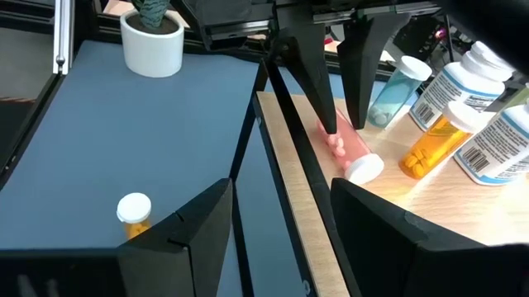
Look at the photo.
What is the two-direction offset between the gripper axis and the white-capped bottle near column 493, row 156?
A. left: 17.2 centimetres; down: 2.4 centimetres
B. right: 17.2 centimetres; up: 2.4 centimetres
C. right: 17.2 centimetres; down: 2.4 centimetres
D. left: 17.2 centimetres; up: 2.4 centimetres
C. right: 17.2 centimetres; down: 2.4 centimetres
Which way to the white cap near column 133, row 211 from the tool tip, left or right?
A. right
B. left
B. left
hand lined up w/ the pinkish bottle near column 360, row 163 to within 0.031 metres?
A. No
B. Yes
A. No
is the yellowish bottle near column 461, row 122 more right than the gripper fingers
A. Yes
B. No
A. Yes
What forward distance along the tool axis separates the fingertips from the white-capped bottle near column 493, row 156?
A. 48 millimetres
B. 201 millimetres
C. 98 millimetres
C. 98 millimetres
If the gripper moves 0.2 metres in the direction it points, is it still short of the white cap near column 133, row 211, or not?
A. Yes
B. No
B. No
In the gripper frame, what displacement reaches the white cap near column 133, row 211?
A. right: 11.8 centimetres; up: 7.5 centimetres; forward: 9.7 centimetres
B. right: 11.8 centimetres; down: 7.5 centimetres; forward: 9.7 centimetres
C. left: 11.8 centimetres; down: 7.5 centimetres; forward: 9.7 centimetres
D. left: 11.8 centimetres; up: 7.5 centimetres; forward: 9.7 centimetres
C. left: 11.8 centimetres; down: 7.5 centimetres; forward: 9.7 centimetres
